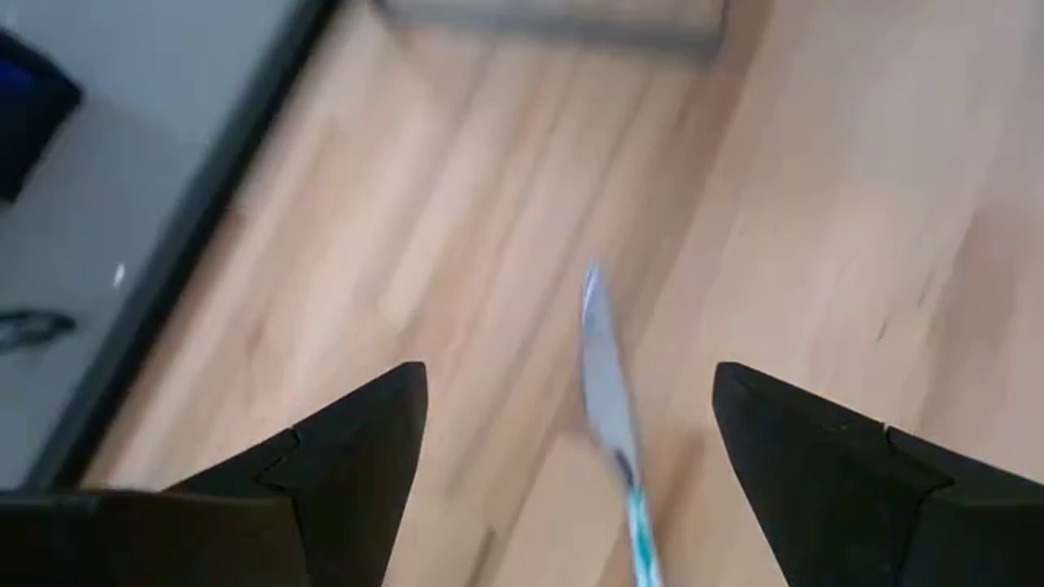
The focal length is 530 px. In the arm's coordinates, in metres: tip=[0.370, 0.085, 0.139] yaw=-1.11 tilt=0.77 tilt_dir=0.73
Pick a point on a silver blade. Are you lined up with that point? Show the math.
Silver blade: pixel (607, 401)
Where the gripper would land if it went straight down: (629, 454)
Error right in the image: about -0.007 m
Error up in the image: about 0.024 m
Image right, in the arm's axes = (cos(yaw), sin(yaw)) = (cos(-1.11), sin(-1.11)) = (0.445, -0.896)
Image up, in the arm's axes = (-sin(yaw), cos(yaw)) = (0.896, 0.445)
Move = error right * image right + error up * image up = -0.007 * (0.445, -0.896) + 0.024 * (0.896, 0.445) = (0.018, 0.017) m
Target = tip + move = (0.370, 0.085) + (0.018, 0.017) = (0.388, 0.102) m
Distance to move = sqrt(0.018^2 + 0.017^2) = 0.025 m
Lined up (within 0.02 m)? 0.025 >= 0.02, so no
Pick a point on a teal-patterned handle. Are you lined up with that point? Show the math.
Teal-patterned handle: pixel (643, 547)
Where the gripper would land if it went straight down: (629, 454)
Error right in the image: about 0.004 m
Error up in the image: about -0.038 m
Image right, in the arm's axes = (cos(yaw), sin(yaw)) = (cos(-1.11), sin(-1.11)) = (0.445, -0.896)
Image up, in the arm's axes = (-sin(yaw), cos(yaw)) = (0.896, 0.445)
Move = error right * image right + error up * image up = 0.004 * (0.445, -0.896) + (-0.038) * (0.896, 0.445) = (-0.032, -0.020) m
Target = tip + move = (0.370, 0.085) + (-0.032, -0.020) = (0.338, 0.065) m
Distance to move = sqrt((-0.032)^2 + (-0.020)^2) = 0.038 m
Lined up (within 0.02 m)? 0.038 >= 0.02, so no
